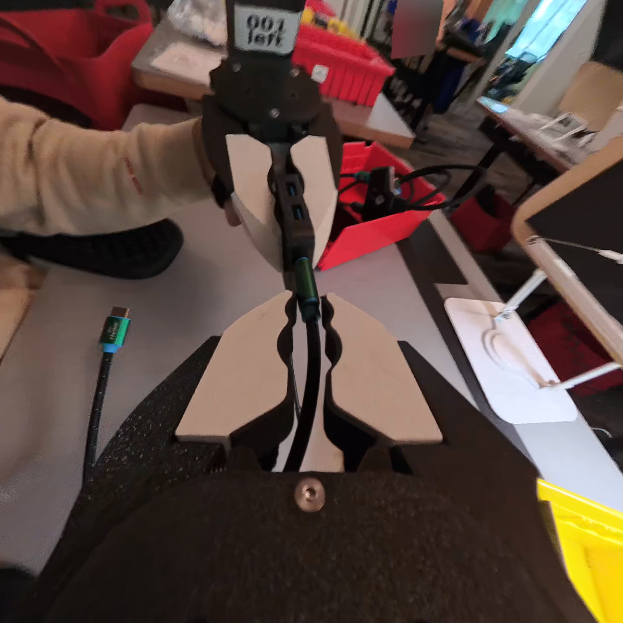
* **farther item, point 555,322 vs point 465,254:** Point 555,322
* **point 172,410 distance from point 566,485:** 0.504 m
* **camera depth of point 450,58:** 2.752 m
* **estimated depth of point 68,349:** 0.285 m
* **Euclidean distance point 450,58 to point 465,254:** 3.493 m
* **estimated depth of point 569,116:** 1.522 m
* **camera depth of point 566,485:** 0.343 m
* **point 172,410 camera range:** 0.068 m
